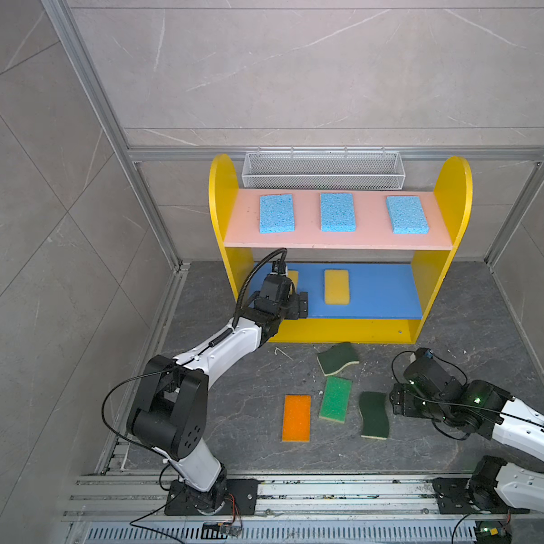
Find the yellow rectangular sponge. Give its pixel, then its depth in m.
(337, 284), 0.949 m
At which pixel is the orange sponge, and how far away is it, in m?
(296, 411), 0.862 m
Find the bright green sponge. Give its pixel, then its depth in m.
(334, 405), 0.871 m
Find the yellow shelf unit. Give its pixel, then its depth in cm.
(369, 269), 99.0 cm
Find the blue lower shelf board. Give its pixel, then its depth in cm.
(376, 290), 94.7 cm
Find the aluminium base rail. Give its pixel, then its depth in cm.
(366, 511), 74.2 cm
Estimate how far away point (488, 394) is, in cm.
54.8
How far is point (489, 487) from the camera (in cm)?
63.8
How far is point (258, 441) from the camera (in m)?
0.83
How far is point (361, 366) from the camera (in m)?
0.96
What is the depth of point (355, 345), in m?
1.00
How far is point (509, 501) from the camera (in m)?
0.62
